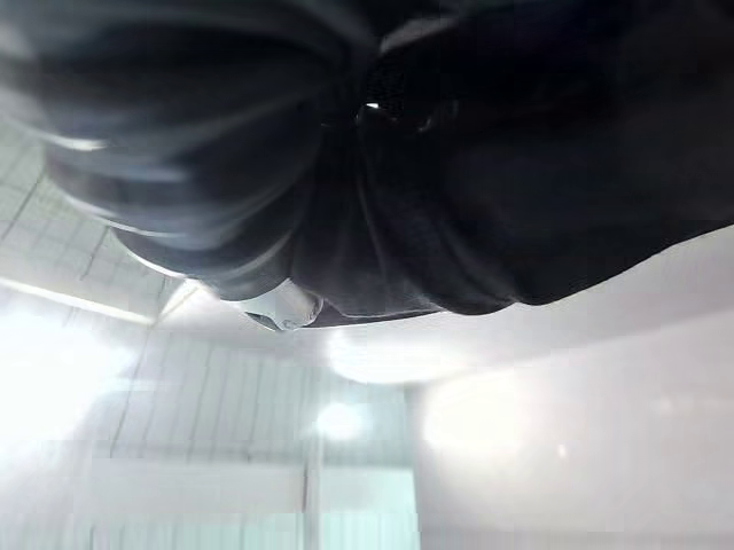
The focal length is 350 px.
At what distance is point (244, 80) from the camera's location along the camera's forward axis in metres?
0.062

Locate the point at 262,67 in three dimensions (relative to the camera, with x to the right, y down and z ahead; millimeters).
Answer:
(-18, -42, 65)

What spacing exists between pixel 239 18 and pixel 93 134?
0.029 metres

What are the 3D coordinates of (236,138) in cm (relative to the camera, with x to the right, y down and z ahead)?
(-2.5, -3.1, 7.1)

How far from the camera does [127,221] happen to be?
0.084 metres

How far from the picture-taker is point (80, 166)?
0.061 meters

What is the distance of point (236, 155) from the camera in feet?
0.250

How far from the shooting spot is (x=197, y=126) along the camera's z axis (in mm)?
63

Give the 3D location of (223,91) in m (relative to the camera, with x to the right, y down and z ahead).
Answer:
(-0.024, -0.035, 0.061)

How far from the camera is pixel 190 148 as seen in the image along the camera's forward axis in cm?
6.9

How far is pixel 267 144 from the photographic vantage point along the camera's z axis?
8.1 centimetres

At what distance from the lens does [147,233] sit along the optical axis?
8.2 centimetres

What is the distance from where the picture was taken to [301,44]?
0.066m
